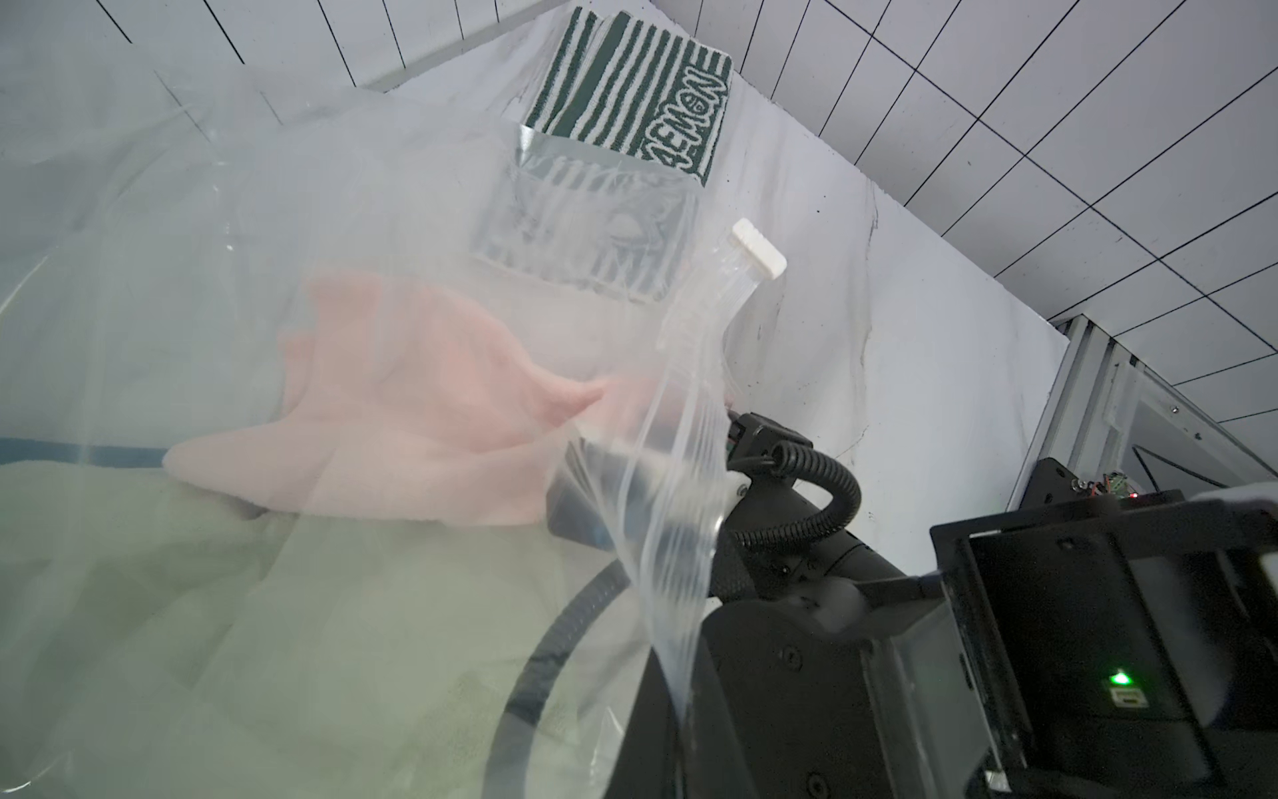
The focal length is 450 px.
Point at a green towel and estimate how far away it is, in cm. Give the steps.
Location: (632, 95)
Edges: (552, 62), (722, 117)
Size in the image = √((722 - 552)² + (117 - 62)²) = 179 px
Actual size ≈ 18.8 cm
Distance from the camera = focal length · actual size / size in the image = 450 · 18.8 / 179 = 47.3 cm
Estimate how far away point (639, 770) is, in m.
0.061
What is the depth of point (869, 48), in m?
0.481
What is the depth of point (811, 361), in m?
0.421
